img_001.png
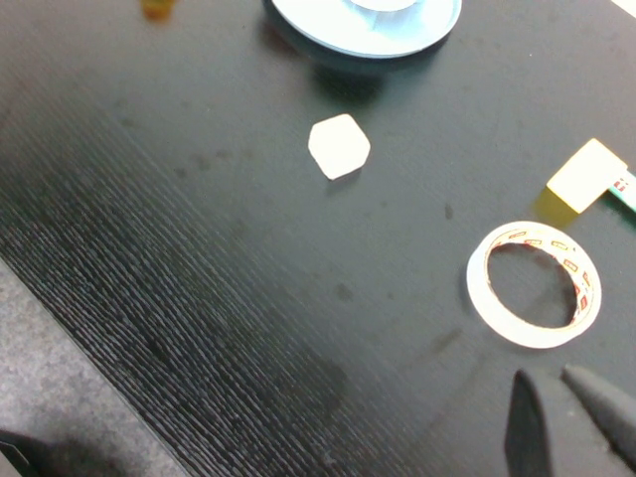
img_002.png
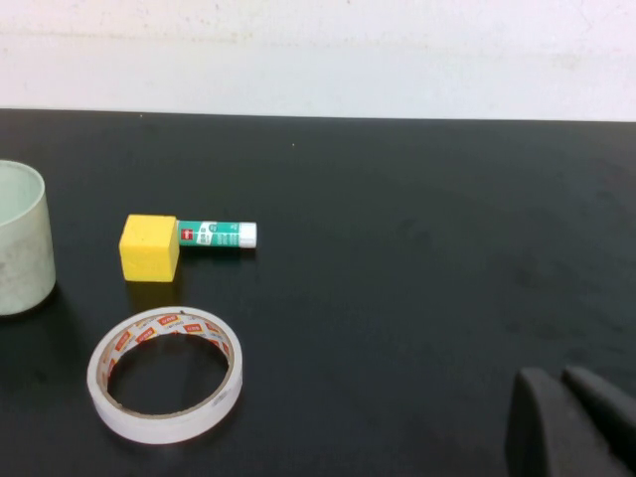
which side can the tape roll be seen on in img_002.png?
left
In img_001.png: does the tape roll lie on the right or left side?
right
